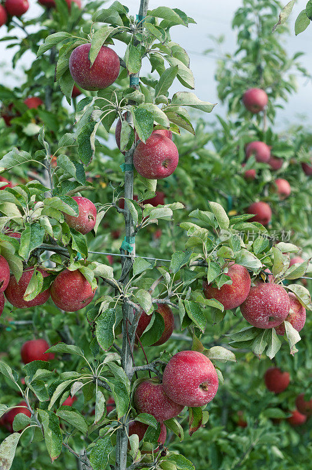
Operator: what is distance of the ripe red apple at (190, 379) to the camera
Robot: 37.8 inches
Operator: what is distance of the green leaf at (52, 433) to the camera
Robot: 37.0 inches
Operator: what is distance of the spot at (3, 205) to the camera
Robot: 36.1 inches
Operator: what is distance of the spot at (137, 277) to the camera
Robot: 42.3 inches
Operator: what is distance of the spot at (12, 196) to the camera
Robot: 35.8 inches
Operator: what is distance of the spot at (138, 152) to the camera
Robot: 41.0 inches
